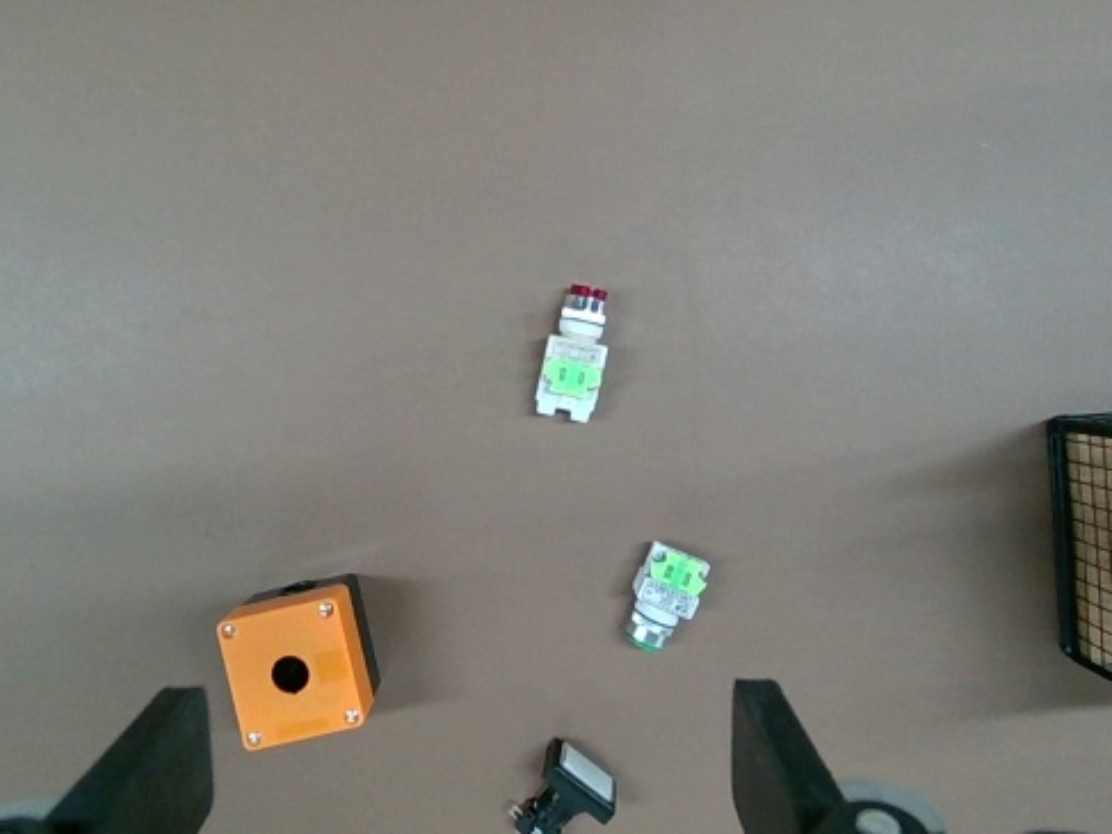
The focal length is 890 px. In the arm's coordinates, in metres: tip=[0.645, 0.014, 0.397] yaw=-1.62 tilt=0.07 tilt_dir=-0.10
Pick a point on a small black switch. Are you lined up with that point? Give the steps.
Small black switch: at (569, 791)
Spot straight below the gripper: (515, 455)
Offset right in the picture ~ 0.031 m
Offset up in the picture ~ -0.204 m
Picture right, in the arm's axes = (cos(yaw), sin(yaw)) = (cos(-1.62), sin(-1.62)) = (-0.049, -0.999)
Picture up, in the arm's axes = (-sin(yaw), cos(yaw)) = (0.999, -0.049)
Move = offset right * picture right + offset up * picture up = 0.031 * (-0.049, -0.999) + (-0.204) * (0.999, -0.049) = (-0.205, -0.021) m
New position = tip + move = (0.645, 0.014) + (-0.205, -0.021) = (0.440, -0.007) m
Distance to move = sqrt((-0.205)**2 + (-0.021)**2) = 0.206 m
Lined up (within 0.02 m)? 0.206 >= 0.02, so no
